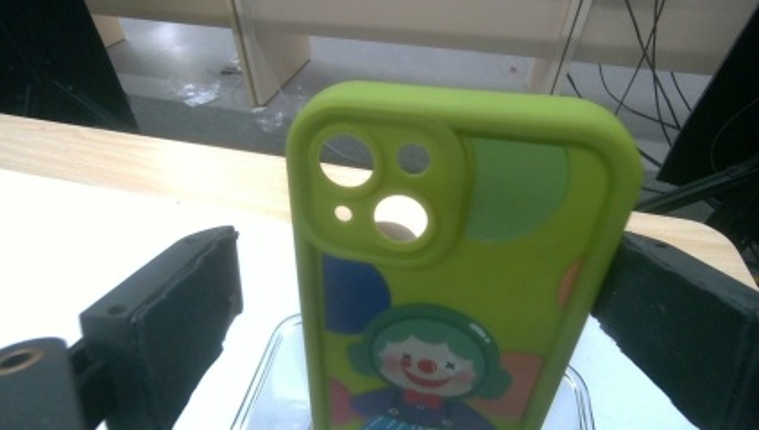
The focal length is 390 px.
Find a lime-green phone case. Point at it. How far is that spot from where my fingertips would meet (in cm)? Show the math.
Where the fingertips would meet: pixel (410, 238), depth ≈ 11.2 cm
Lime-green phone case: pixel (466, 269), depth ≈ 9.8 cm
Forward = object depth - fingertip depth = 9.8 - 11.2 = -1.4 cm
Right of the fingertips ≈ 1.3 cm
Down from the fingertips ≈ 0.7 cm
Distance = √(forward² + right² + down²) = √((-1.4)² + 1.3² + 0.7²) = 2.0 cm
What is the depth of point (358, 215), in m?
0.094
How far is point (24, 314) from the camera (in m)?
0.221
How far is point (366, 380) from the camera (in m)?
0.126
